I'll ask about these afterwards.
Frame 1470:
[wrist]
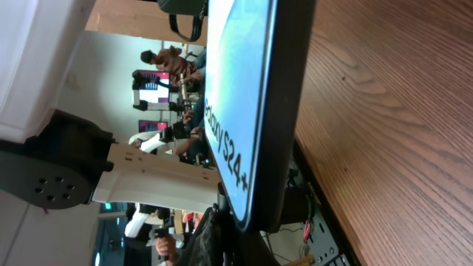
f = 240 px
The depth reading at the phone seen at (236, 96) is 6.1 cm.
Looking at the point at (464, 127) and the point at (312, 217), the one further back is the point at (312, 217).
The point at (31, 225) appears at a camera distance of 377.7 cm.
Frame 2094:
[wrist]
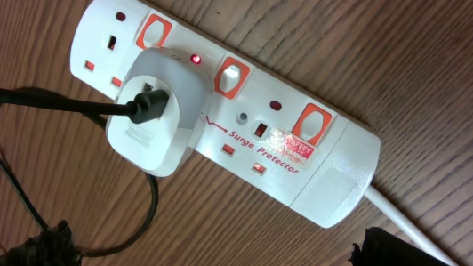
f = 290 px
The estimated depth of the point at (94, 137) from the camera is 23.3 cm.
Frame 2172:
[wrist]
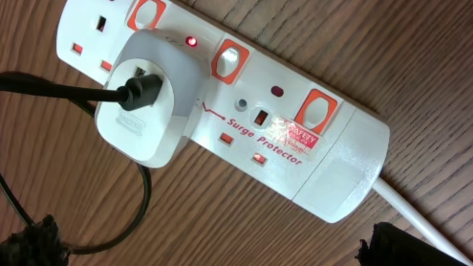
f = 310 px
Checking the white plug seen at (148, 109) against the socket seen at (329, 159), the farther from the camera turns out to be the socket.
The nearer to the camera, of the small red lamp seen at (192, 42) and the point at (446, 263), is the point at (446, 263).
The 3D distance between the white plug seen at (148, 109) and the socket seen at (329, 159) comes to 9.8 cm.
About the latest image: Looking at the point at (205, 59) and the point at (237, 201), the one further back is the point at (237, 201).
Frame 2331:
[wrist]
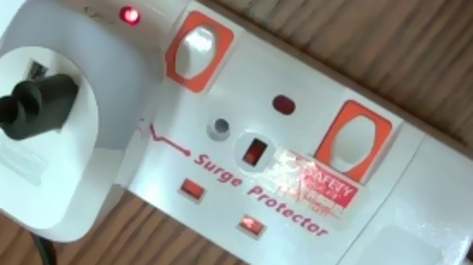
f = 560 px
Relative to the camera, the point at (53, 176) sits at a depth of 15.0 cm.
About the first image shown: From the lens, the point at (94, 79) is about 384.1 cm away.
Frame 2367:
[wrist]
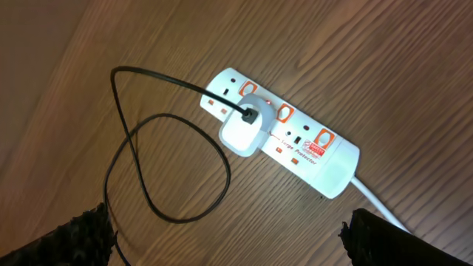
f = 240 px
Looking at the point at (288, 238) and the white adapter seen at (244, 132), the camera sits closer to the white adapter seen at (244, 132).
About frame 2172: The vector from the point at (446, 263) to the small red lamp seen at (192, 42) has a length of 14.3 cm.
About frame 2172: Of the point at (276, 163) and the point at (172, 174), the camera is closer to the point at (276, 163).
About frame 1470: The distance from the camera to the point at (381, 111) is 31.4 cm.
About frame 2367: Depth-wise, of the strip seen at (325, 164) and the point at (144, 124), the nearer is the strip seen at (325, 164).
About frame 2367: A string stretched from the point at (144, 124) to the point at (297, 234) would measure 27.7 cm.
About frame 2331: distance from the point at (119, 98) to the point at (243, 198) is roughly 5.4 cm
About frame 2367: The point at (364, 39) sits 27.6 cm from the camera.
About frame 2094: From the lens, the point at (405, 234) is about 19.5 cm away.
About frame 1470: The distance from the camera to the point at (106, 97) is 399.7 cm.
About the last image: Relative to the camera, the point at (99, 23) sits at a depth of 41.8 cm.
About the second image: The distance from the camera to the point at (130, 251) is 26.2 cm.
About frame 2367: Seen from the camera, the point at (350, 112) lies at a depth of 28.1 cm.
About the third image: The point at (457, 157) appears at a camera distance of 18.0 cm.
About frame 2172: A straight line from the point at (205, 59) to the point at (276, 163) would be 7.0 cm long.
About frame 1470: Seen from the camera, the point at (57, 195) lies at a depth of 24.4 cm.
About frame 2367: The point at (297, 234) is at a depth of 30.2 cm.
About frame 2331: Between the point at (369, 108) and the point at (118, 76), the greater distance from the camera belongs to the point at (369, 108).
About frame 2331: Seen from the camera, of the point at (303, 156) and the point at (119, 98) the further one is the point at (303, 156).
